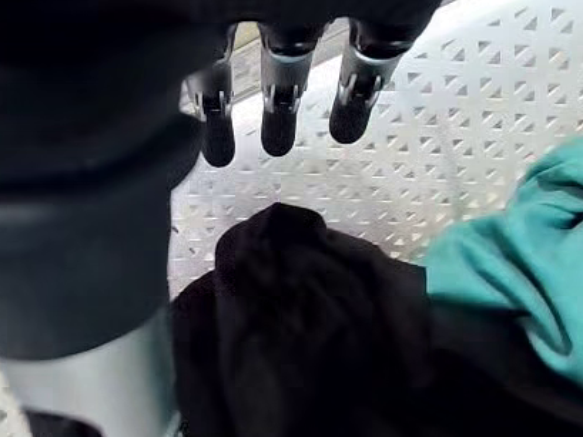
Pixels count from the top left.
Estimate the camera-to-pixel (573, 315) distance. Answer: Around 0.151 m
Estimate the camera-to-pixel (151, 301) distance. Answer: Around 0.067 m
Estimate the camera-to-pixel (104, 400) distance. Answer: Around 0.068 m
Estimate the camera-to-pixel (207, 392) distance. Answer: Around 0.174 m
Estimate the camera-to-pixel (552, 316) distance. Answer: Around 0.158 m
